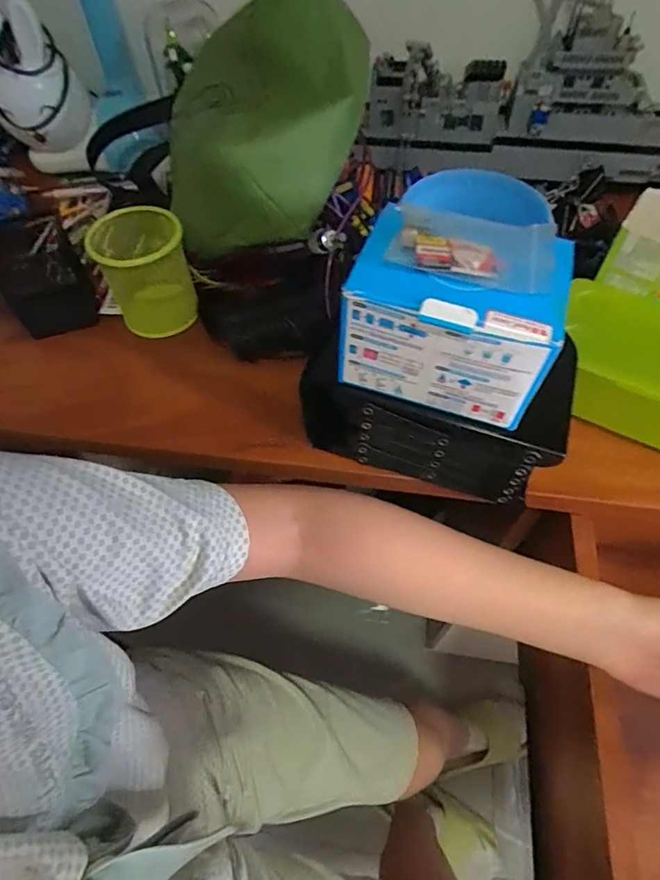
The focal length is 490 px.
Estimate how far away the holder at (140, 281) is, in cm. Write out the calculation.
Edge pixels: (126, 207), (157, 339)
True size ≈ 14.1 cm
Size in the image = √((157 - 126)² + (339 - 207)²) = 136 px
Distance = focal length · true size / size in the image = 490 · 14.1 / 136 = 50.8 cm
